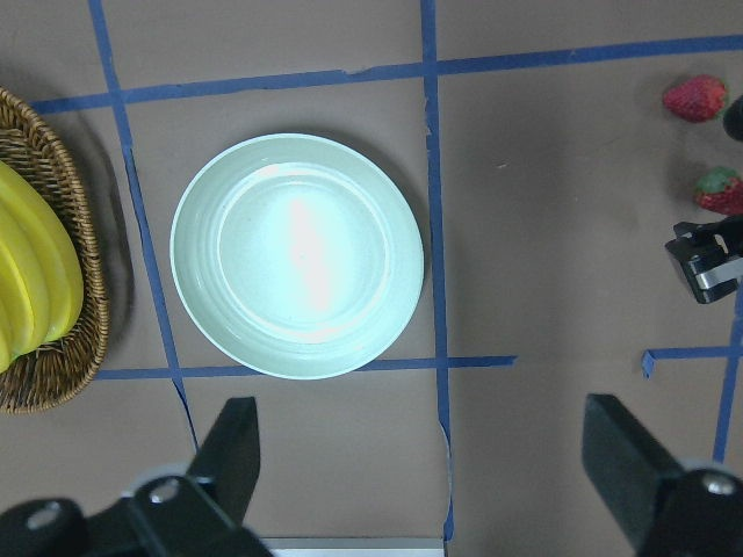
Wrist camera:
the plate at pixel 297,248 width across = 19.6 centimetres
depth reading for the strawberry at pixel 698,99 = 36.0 centimetres
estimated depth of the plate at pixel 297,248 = 43.2 centimetres
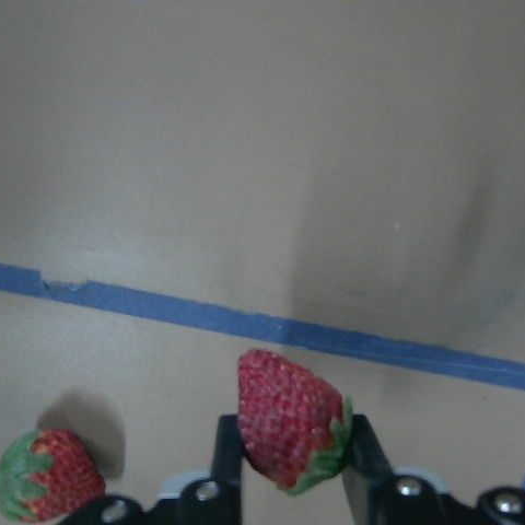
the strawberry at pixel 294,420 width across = 3.0 centimetres
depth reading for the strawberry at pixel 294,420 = 13.0 centimetres
